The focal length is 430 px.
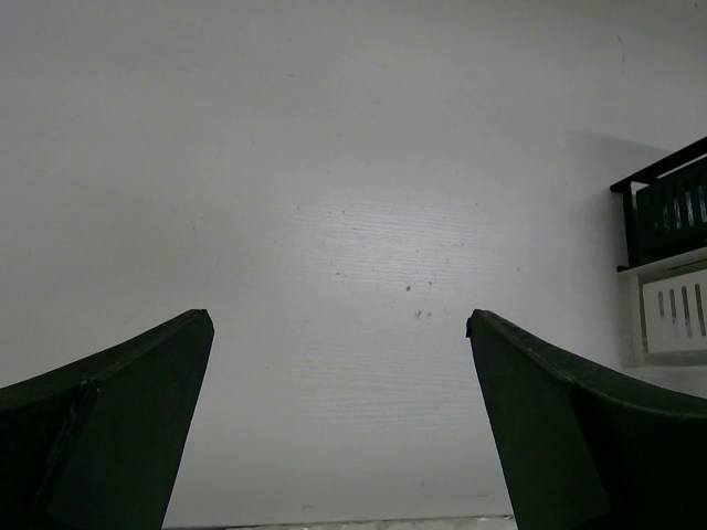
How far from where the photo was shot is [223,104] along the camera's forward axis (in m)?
0.421

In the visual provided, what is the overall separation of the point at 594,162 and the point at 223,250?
1.461ft

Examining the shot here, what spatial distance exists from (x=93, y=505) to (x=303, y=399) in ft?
0.986

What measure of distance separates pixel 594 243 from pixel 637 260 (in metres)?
0.049

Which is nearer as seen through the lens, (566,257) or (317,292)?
(317,292)

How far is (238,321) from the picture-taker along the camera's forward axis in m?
0.378

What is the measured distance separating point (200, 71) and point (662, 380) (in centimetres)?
58.7

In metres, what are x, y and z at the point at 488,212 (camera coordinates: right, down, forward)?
(0.143, -0.064, 0.468)

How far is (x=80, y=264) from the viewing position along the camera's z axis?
35.7 centimetres

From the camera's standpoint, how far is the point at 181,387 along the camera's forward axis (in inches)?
4.93

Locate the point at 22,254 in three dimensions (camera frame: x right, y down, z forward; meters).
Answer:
(-0.273, -0.014, 0.349)

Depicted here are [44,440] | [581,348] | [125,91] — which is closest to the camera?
[44,440]

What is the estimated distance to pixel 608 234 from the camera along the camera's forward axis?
0.502m

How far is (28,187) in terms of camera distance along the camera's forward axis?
0.361 meters

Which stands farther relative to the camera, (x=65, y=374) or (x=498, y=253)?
(x=498, y=253)

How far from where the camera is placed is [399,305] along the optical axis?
41.9cm

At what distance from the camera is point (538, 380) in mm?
95
